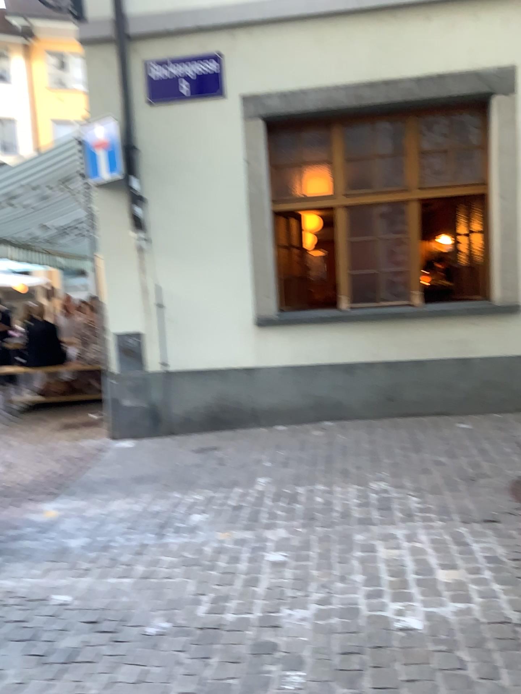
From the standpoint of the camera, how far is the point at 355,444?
4.81 m

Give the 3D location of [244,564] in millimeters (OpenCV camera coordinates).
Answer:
(-76, 1137, 2920)

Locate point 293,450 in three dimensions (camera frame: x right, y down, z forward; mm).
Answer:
(284, 932, 4859)

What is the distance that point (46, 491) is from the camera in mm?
4461

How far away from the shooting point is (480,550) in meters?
2.83

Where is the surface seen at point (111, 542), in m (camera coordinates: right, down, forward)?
(-0.87, 1.19, 3.38)

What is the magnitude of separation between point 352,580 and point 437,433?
2.49m

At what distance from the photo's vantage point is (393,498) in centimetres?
359

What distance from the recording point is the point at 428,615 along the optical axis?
2.31 meters

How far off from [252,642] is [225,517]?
4.38 ft

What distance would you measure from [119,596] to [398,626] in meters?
1.29

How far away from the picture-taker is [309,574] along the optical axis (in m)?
2.74

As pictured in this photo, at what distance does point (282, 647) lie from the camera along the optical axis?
2.19 meters

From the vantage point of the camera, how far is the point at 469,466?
13.2 feet

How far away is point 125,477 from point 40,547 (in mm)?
1201

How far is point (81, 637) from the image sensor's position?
2.38 metres
